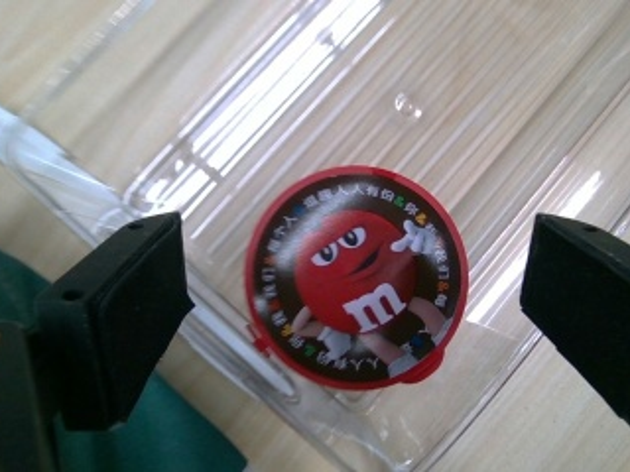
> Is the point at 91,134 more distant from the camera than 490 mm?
no
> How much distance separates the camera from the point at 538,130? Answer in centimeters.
20.8 cm
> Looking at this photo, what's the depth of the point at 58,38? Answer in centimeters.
21.8 cm
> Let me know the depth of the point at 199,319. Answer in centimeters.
19.9 cm
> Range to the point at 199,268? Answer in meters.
0.203 m
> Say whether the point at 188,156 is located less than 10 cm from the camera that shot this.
no
